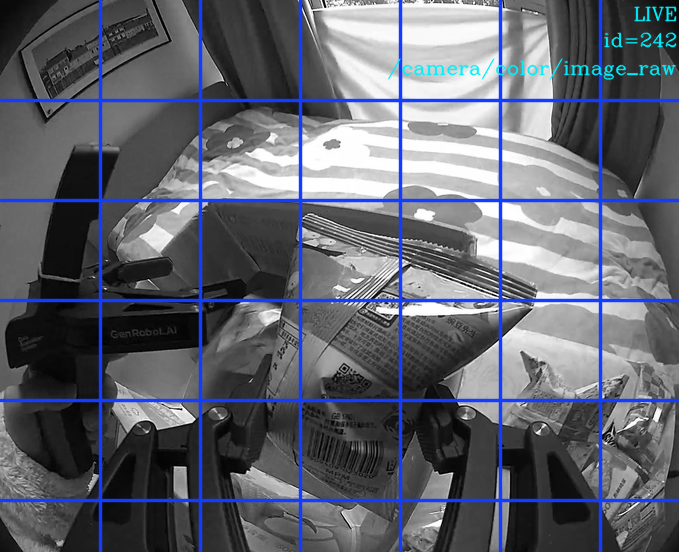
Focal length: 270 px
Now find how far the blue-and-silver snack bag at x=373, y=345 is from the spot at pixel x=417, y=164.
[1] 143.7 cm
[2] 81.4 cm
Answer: [2] 81.4 cm
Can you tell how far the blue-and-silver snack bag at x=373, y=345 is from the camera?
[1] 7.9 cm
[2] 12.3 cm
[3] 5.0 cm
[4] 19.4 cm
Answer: [1] 7.9 cm
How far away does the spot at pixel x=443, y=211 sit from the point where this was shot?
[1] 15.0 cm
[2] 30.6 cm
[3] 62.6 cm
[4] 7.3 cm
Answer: [3] 62.6 cm
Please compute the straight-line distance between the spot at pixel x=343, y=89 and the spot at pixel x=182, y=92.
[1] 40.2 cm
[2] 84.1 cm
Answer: [2] 84.1 cm
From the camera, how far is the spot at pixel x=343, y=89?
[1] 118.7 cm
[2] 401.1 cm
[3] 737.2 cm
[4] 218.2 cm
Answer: [1] 118.7 cm
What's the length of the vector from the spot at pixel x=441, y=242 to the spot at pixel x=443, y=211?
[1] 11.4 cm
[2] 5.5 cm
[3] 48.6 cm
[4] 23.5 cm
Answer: [3] 48.6 cm
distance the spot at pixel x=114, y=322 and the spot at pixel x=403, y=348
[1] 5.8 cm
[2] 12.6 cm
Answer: [2] 12.6 cm
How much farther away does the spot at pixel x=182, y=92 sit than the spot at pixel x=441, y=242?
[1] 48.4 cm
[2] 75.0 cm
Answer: [2] 75.0 cm
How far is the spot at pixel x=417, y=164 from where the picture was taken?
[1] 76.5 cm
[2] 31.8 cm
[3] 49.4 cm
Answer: [1] 76.5 cm
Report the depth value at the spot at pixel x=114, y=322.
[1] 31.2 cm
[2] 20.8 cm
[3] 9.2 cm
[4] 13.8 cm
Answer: [3] 9.2 cm
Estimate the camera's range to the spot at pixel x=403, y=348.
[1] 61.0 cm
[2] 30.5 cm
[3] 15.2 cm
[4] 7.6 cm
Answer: [4] 7.6 cm
